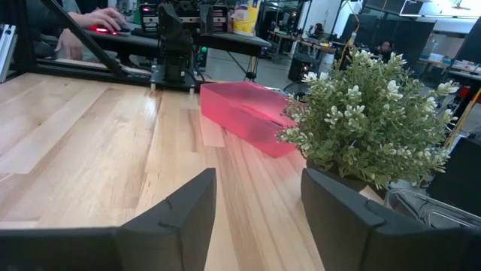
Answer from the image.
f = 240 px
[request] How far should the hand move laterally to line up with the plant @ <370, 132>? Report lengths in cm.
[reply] 11.5 cm to the right.
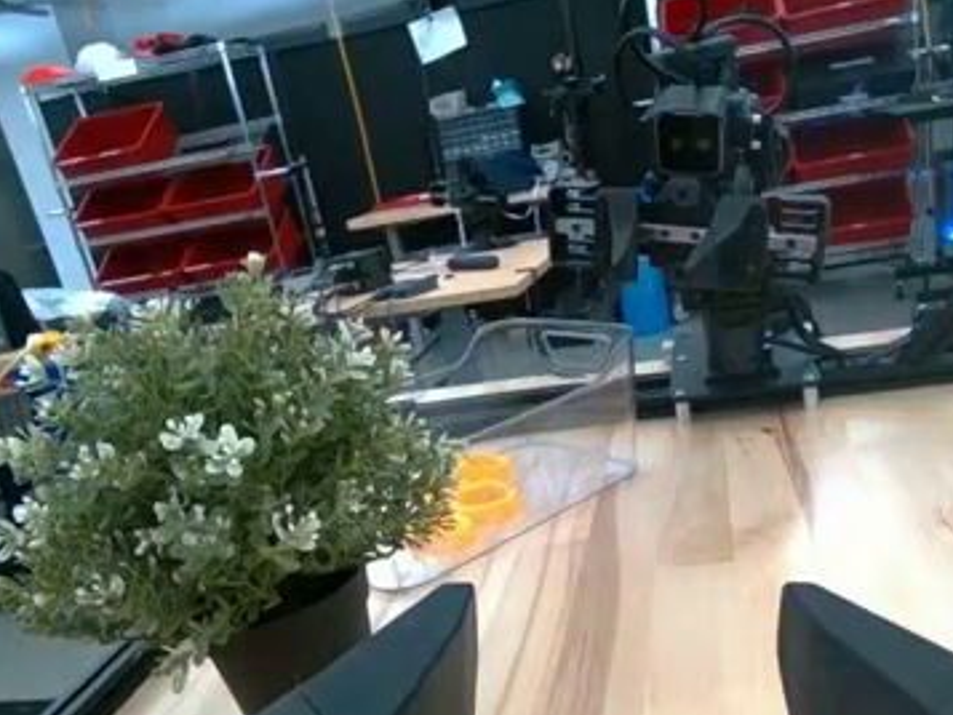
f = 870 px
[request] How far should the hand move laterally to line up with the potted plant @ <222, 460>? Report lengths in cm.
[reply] 13.1 cm to the left.
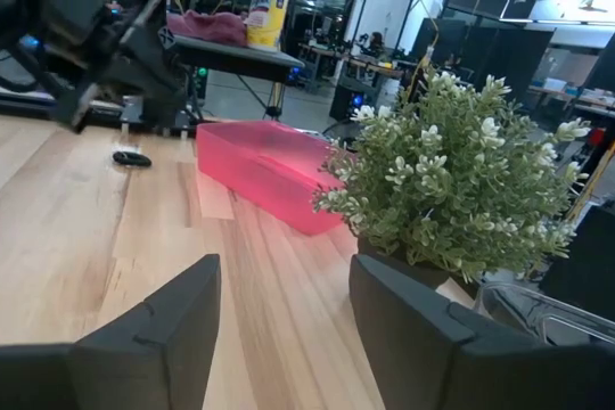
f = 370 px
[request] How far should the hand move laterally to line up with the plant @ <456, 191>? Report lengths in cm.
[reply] 11.7 cm to the right.
